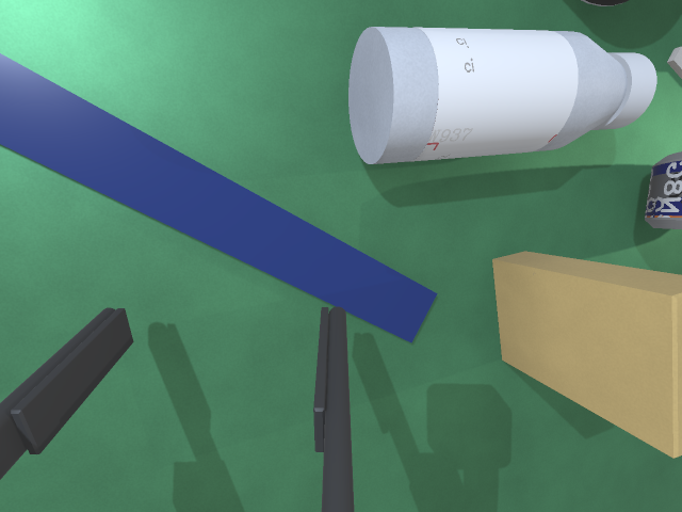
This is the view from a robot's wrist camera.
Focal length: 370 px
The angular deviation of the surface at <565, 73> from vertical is 87 deg.
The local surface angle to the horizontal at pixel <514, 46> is 29 deg.
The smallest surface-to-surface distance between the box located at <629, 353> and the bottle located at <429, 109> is 5 centimeters.
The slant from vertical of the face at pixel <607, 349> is 0 deg.
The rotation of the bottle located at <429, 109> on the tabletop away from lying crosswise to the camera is 6 deg.
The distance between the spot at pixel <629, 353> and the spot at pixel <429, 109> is 10 centimeters.
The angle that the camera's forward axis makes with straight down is 18 deg.
